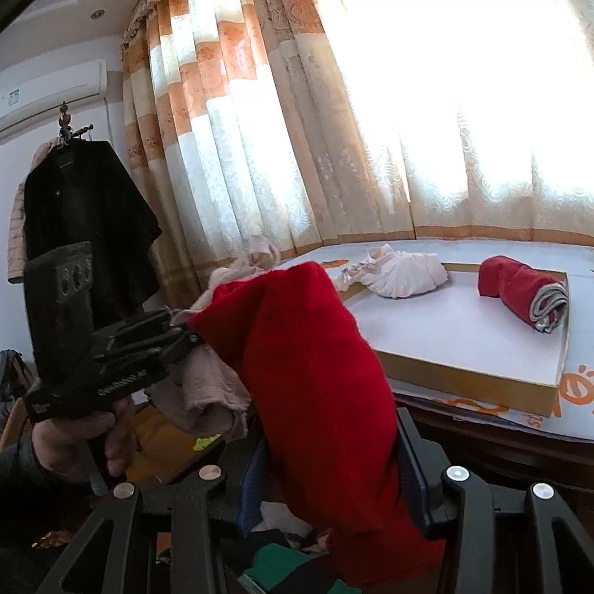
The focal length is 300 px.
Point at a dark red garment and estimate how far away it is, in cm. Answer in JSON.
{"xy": [282, 328], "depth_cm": 9.0}
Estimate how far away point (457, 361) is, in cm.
26.1
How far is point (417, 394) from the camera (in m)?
0.238
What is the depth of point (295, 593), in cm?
18.3
